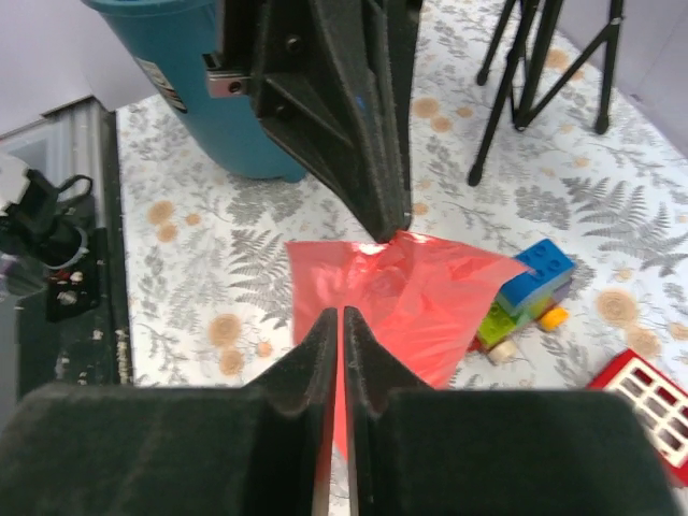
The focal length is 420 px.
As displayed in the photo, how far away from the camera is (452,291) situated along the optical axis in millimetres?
173

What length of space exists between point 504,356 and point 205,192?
44.1cm

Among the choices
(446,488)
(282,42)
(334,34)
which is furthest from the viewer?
(282,42)

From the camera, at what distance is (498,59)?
624 millimetres

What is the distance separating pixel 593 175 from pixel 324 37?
489 mm

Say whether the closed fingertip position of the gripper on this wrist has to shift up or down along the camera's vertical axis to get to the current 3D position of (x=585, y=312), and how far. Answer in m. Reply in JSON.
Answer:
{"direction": "down", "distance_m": 0.032}

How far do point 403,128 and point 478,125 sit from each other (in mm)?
474

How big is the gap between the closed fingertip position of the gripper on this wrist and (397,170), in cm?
5.6

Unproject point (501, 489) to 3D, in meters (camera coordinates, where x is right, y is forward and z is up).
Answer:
(0.011, 0.030, -0.016)

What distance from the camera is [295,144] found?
0.18 metres

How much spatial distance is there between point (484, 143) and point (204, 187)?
37.9 centimetres

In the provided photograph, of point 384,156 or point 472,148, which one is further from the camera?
point 472,148

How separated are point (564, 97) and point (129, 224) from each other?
0.63m

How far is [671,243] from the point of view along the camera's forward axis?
456 mm

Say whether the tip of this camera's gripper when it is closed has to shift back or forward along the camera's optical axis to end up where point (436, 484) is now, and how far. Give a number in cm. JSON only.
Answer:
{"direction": "back", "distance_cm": 11.6}

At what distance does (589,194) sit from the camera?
0.50m

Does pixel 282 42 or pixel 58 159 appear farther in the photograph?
pixel 58 159

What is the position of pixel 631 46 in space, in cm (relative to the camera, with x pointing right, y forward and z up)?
(36.6, 53.2, 27.5)

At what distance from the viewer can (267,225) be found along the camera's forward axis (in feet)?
1.81

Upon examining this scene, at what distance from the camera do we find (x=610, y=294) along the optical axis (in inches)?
17.38

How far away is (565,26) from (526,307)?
0.51 m

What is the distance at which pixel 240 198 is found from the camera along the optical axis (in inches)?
22.82

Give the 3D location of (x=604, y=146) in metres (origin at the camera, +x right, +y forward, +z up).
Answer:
(0.328, 0.527, 0.146)

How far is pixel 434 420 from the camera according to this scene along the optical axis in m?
0.04

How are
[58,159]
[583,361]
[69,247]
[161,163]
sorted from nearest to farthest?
[583,361], [69,247], [161,163], [58,159]

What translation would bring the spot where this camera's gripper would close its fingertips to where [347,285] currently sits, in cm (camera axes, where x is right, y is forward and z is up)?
(0.3, 1.4, 1.0)
